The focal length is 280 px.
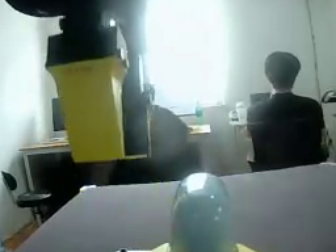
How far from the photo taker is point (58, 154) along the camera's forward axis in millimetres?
2650

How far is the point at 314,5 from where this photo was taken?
2.546 m

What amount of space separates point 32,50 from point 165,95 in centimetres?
157.0

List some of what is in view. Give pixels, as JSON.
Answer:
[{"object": "case", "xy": [201, 243]}]

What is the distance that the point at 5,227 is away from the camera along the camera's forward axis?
201.8 centimetres

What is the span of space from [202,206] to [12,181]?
6.292ft

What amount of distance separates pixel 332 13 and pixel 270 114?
1.872m

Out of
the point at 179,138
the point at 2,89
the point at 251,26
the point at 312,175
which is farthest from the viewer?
the point at 251,26

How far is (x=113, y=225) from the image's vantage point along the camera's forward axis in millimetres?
465

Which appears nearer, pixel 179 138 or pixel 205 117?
pixel 179 138

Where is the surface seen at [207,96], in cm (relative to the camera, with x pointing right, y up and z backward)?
(41.0, 30.7, -282.5)

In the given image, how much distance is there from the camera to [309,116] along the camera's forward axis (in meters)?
1.530

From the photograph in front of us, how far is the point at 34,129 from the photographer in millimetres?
2681

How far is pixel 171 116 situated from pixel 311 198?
1451mm

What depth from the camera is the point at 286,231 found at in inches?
13.74

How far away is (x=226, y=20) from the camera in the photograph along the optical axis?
2.734 meters

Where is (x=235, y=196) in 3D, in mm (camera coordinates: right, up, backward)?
(135, -142, -533)

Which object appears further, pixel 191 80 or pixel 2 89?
pixel 191 80
